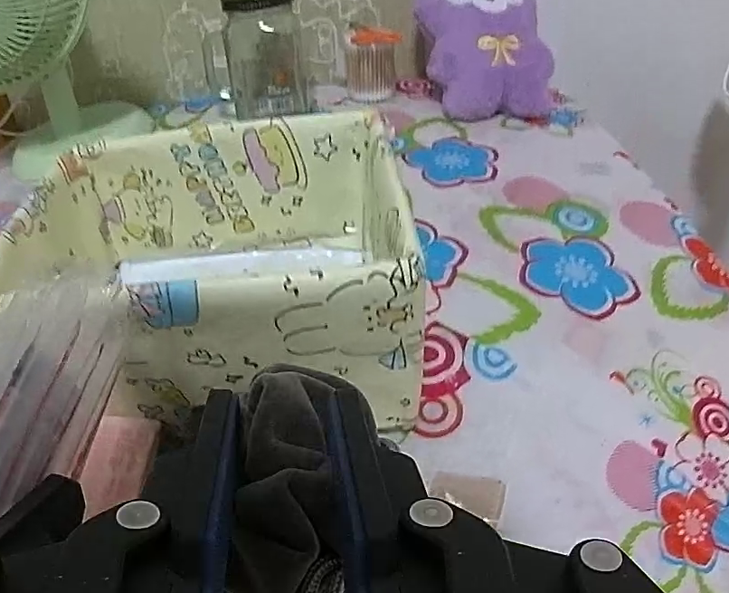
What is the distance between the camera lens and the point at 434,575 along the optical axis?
7.3cm

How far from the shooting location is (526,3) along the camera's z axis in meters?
0.52

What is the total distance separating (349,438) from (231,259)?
25.9cm

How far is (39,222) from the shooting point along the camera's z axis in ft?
0.84

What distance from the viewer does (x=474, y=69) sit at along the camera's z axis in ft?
1.67

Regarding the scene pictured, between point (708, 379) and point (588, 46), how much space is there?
53.2 centimetres

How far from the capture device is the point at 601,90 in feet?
2.22

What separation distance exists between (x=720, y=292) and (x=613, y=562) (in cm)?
32.4

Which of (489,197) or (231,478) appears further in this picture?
(489,197)

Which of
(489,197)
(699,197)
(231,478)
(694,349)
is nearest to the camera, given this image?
(231,478)

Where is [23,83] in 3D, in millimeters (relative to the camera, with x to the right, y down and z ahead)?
(-319, -202, 428)

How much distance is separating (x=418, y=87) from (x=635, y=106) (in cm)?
33.4

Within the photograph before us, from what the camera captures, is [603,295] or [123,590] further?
[603,295]

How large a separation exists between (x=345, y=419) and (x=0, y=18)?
46.7cm

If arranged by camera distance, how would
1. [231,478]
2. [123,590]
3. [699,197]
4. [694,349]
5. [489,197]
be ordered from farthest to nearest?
[699,197]
[489,197]
[694,349]
[231,478]
[123,590]

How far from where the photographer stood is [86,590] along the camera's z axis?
0.192ft

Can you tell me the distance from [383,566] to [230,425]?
46 mm

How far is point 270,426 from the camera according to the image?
11.5cm

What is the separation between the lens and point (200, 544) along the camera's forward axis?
7.2 centimetres

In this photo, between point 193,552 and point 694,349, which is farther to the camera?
point 694,349

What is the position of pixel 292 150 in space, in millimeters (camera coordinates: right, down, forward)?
(-41, -84, 312)

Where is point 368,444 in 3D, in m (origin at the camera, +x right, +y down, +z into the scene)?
(0.001, 0.027, 0.101)

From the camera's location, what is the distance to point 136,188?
1.038 feet
